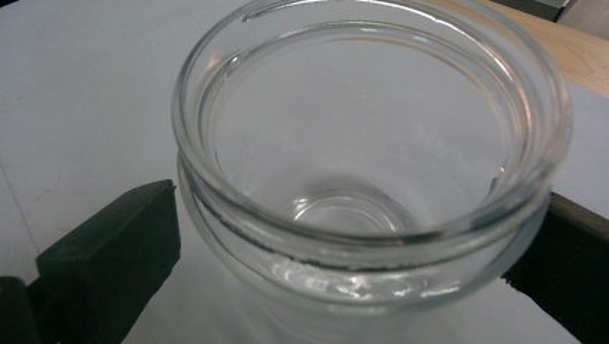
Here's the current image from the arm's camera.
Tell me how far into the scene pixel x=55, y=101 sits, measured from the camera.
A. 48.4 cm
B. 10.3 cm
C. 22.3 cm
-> C.
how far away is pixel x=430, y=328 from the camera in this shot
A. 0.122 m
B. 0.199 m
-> A.
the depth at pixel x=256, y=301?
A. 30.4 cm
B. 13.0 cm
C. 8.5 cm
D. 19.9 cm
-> B.
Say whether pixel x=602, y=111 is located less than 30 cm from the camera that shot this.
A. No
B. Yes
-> B.
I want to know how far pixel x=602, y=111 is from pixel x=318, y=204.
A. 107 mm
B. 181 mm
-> B.
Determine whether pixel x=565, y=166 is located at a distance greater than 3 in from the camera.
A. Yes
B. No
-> A.
